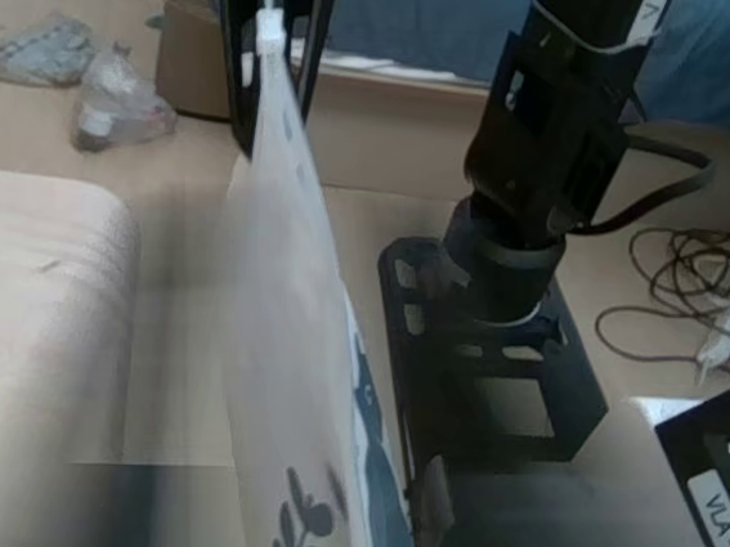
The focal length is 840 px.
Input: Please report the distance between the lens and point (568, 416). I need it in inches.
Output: Estimated at 25.3 inches.
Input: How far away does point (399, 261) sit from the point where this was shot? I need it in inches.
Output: About 28.4 inches.
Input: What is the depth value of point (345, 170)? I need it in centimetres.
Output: About 162.0 centimetres from the camera.
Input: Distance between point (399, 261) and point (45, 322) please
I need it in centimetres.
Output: Roughly 39.4 centimetres.
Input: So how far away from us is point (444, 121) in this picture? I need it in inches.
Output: That's 62.5 inches.
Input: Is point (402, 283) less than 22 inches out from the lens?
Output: no
